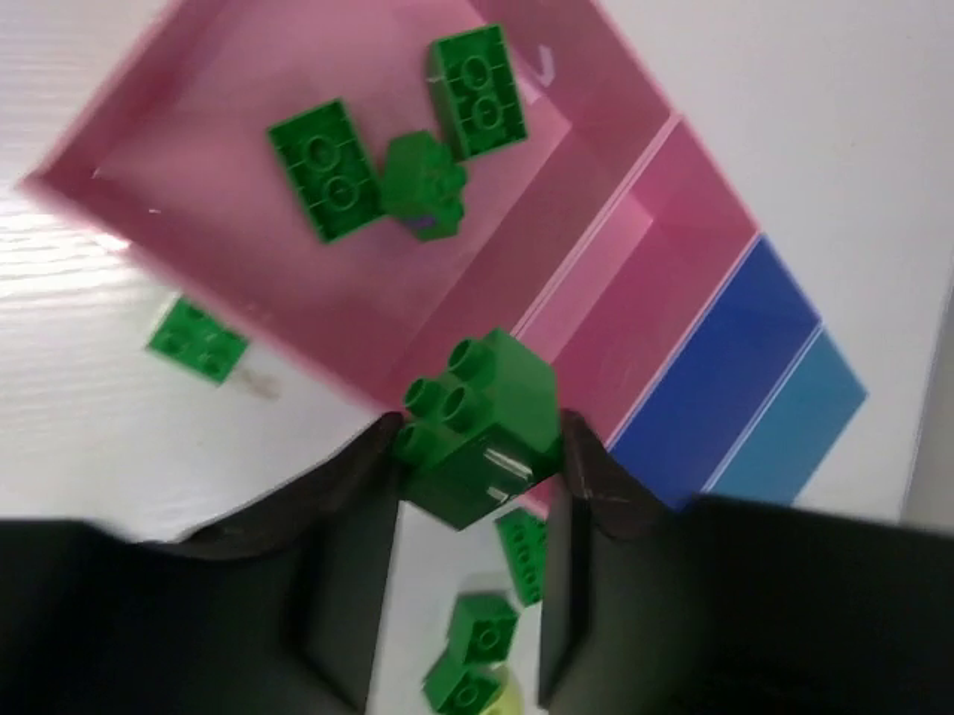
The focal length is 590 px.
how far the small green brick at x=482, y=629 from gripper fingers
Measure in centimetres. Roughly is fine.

around 22 centimetres

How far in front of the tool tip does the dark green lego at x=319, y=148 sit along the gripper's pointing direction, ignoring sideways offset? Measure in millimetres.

around 121 millimetres

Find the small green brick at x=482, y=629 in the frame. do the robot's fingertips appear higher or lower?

higher

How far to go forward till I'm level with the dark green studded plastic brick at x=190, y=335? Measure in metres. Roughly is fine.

around 0.07 metres

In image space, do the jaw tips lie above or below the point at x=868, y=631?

above

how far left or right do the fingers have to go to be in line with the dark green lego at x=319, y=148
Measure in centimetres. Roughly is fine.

5 centimetres left

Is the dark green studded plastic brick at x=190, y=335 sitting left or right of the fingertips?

left

